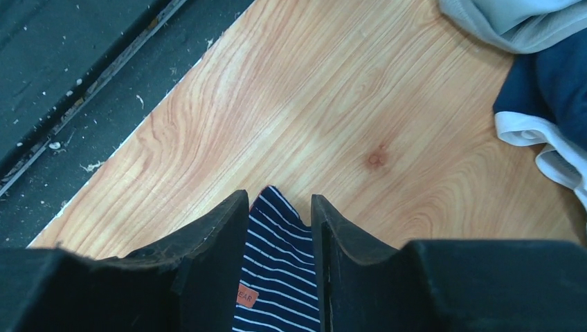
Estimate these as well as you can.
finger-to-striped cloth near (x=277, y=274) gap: 5 centimeters
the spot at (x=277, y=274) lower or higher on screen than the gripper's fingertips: lower
